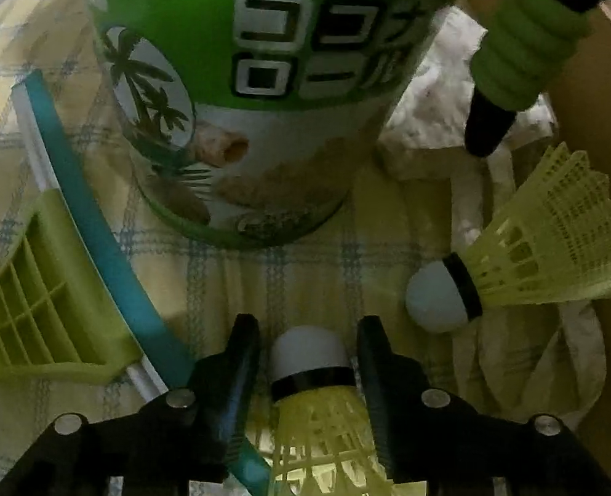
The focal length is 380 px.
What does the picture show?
A black gripper is over a plaid cloth holding shuttlecocks, a green and white can, and other items.
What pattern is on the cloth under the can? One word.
Plaid
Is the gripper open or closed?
The gripper is open.
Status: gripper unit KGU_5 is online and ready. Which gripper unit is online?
The gripper unit online is KGU_5.
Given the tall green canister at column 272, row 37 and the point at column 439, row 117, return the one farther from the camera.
The point at column 439, row 117.
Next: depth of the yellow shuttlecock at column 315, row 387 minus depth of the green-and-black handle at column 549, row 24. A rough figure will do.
6 cm.
